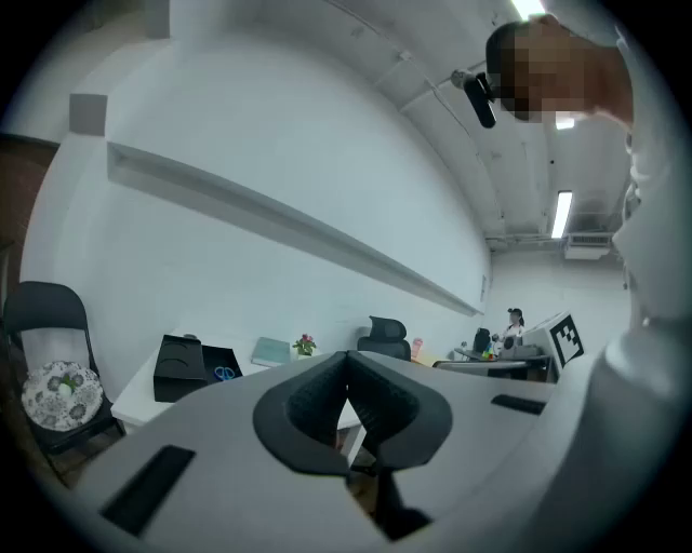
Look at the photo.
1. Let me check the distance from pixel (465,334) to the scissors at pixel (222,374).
approx. 3721 millimeters
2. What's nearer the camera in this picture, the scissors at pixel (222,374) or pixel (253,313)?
the scissors at pixel (222,374)
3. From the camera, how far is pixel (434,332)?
approx. 1880 millimeters
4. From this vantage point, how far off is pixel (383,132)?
approx. 1067 millimeters
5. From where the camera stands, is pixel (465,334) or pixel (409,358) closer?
pixel (409,358)
